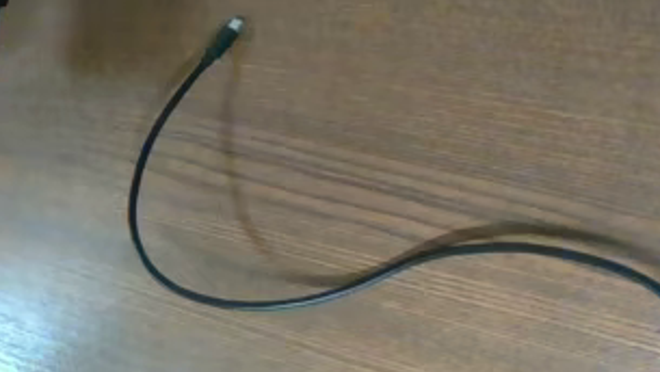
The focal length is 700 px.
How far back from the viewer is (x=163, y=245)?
1.317 feet

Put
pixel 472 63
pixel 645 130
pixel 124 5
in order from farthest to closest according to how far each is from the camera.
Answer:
pixel 124 5
pixel 472 63
pixel 645 130

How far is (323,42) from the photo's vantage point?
373 mm

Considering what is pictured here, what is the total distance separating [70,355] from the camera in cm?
42.1

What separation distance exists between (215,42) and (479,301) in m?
0.20

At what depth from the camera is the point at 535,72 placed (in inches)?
13.30

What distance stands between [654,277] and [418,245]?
10.5 cm

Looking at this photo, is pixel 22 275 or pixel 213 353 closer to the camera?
pixel 213 353

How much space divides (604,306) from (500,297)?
0.148 feet

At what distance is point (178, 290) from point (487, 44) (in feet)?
0.70

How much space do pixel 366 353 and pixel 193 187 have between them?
13.2 cm

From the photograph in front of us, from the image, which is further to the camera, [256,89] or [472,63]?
[256,89]

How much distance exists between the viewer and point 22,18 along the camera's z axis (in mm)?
440

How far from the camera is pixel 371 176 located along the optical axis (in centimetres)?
36.3

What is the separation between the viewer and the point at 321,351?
369mm

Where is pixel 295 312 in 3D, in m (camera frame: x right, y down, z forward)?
(-0.019, 0.067, 0.374)

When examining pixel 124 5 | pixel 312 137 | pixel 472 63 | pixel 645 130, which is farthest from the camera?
pixel 124 5

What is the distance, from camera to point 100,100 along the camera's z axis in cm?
41.9

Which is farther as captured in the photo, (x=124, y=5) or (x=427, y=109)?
(x=124, y=5)

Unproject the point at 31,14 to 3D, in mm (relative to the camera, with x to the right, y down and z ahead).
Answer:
(-194, -112, 438)

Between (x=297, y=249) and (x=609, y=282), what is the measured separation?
151mm

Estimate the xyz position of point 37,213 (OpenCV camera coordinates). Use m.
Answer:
(-0.185, 0.017, 0.432)

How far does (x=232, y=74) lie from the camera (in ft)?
1.28
